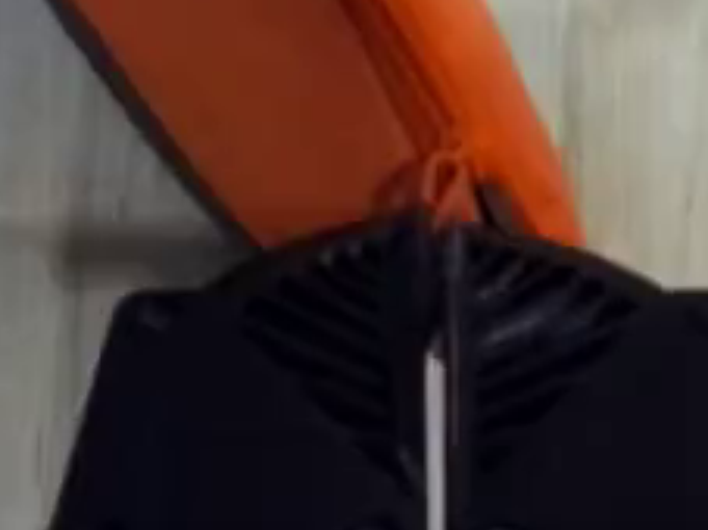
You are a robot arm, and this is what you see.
Is pixel 101,1 more in the foreground than pixel 98,91? Answer yes or no.
yes

How far is pixel 107,151 from me, looking through this camera? Give it in cm. Tell me briefly.
The depth is 29.8 cm.

I want to know how far pixel 48,148 is from pixel 35,369. Give it in cm. Tell me briefly.
Somewhere around 5.7 cm.

Give the depth of pixel 29,54 relative to the camera. Give it in cm. Tell me briefly.
The depth is 28.9 cm.

Length of the straight line joining pixel 107,151 and pixel 76,85? Give it in cm. Tell me briefly.
Close to 1.8 cm.

how far away is pixel 35,369 from the camera in this shot
Give it in cm. Tell me briefly.
It's 30.1 cm away.

Let me check the distance from pixel 98,91 to pixel 29,54. Give it in cm. Tell me briefly.
1.9 cm

